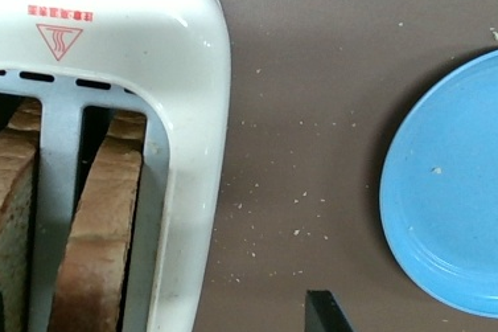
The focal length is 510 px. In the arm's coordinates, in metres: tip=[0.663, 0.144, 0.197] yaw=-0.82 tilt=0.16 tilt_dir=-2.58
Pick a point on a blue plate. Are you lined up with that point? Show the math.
Blue plate: pixel (493, 184)
Going straight down, the gripper lands at: (165, 236)
Gap right in the picture ≈ 0.221 m
Gap up in the picture ≈ -0.043 m (measured parallel to the ground, though from here the point appears above the landing spot)
Picture right, in the arm's axes = (cos(yaw), sin(yaw)) = (cos(-0.82), sin(-0.82)) = (0.682, -0.731)
Picture up, in the arm's axes = (-sin(yaw), cos(yaw)) = (0.731, 0.682)
Move = gap right × picture right + gap up × picture up = 0.221 × (0.682, -0.731) + (-0.043) × (0.731, 0.682) = (0.119, -0.191) m
Goal = tip + move = (0.663, 0.144) + (0.119, -0.191) = (0.782, -0.047) m
Distance to move = √(0.119² + (-0.191)²) = 0.225 m
Lined up (within 0.02 m)? 0.225 ≥ 0.02, so no
